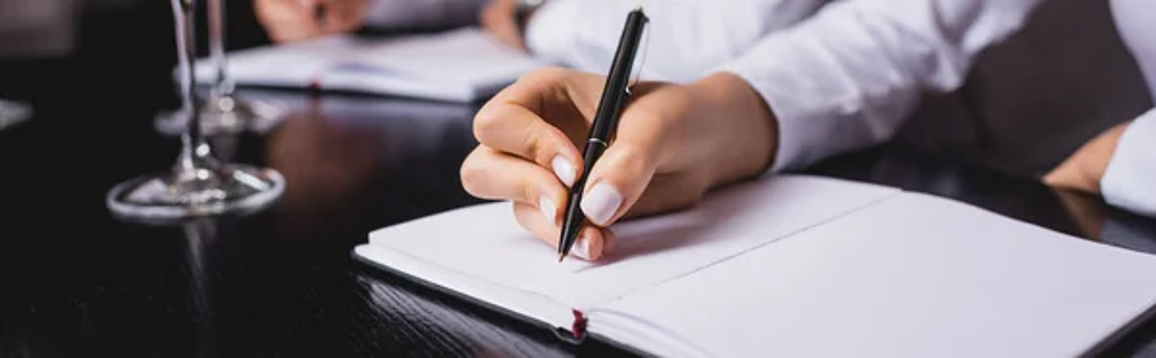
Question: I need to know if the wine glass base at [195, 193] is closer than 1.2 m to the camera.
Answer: Yes

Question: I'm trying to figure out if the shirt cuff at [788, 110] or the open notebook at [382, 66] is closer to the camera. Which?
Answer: I'd say the shirt cuff.

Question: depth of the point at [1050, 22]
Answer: Close to 0.996 m.

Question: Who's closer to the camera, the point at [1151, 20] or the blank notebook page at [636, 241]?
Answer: The nearer one is the blank notebook page at [636, 241].

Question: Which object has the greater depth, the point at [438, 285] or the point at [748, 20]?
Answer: The point at [748, 20].

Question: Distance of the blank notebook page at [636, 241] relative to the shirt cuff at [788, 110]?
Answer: Around 0.168 m.

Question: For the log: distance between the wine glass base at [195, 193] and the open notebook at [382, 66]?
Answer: They're about 0.294 m apart.

